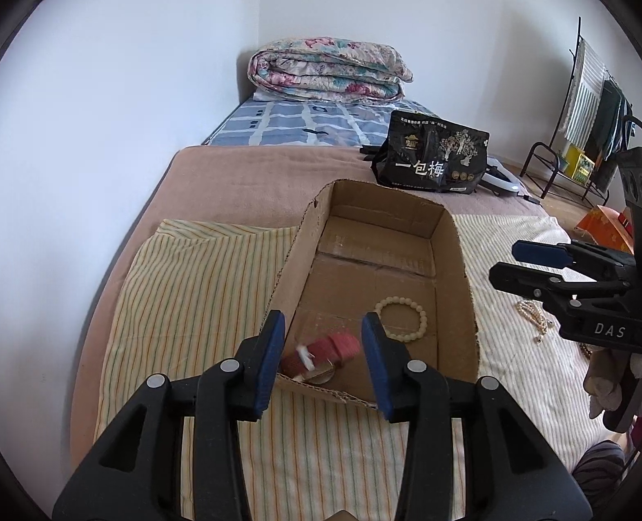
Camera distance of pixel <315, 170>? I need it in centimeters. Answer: ~47 centimeters
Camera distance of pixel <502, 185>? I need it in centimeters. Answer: ~47 centimeters
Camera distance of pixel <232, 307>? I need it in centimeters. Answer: ~25 centimeters
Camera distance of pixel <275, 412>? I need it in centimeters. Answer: ~19 centimeters
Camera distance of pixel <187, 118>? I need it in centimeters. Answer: ~48 centimeters
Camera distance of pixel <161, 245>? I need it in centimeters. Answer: ~29 centimeters
